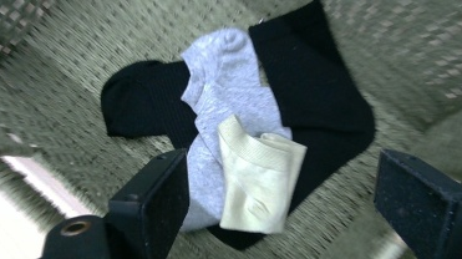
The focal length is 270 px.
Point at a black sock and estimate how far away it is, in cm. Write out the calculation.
Location: (324, 107)
Edges: (280, 111), (359, 93)
Size in pixels = √((359 − 280)² + (111 − 93)²) = 81 px
Actual size ≈ 7.4 cm
Distance from the camera = focal length × actual size ÷ size in pixels = 270 × 7.4 ÷ 81 = 24.7 cm
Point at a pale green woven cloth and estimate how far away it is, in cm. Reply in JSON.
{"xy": [432, 52], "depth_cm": 20.8}
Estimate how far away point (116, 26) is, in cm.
27.5
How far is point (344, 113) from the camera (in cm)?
24.3
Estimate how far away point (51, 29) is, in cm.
27.9
